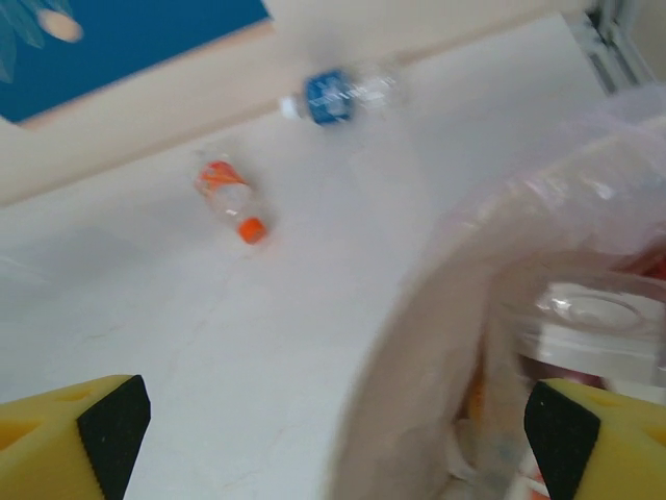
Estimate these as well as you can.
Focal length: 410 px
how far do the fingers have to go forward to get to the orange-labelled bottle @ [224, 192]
Projected onto the approach axis, the distance from the fingertips to the orange-labelled bottle @ [224, 192] comes to 16.2in.
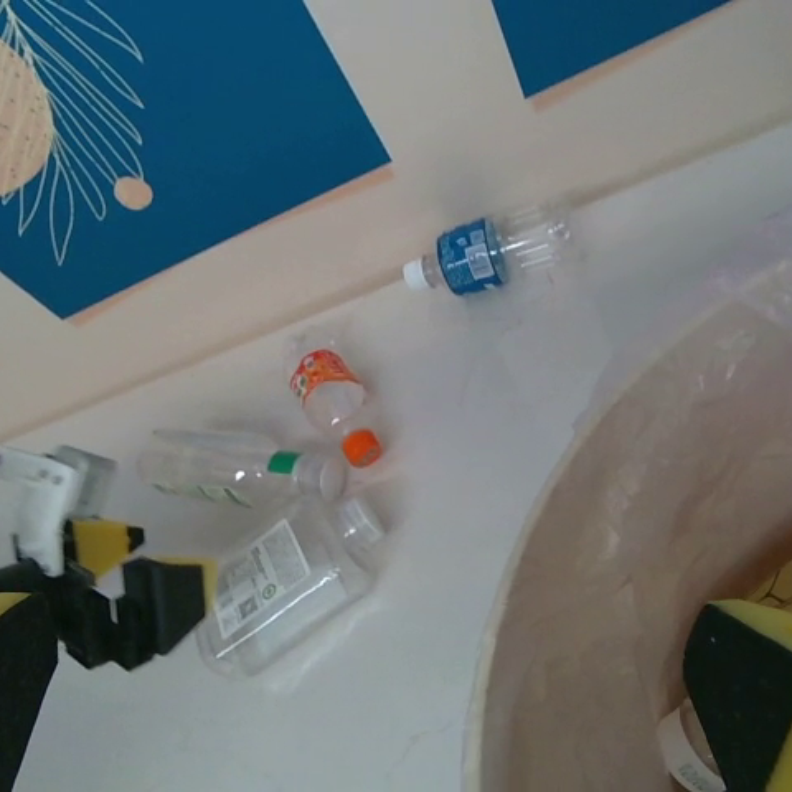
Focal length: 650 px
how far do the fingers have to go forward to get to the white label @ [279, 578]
Projected onto the approach axis, the distance from the fingertips to the white label @ [279, 578] comes to 12.1in.
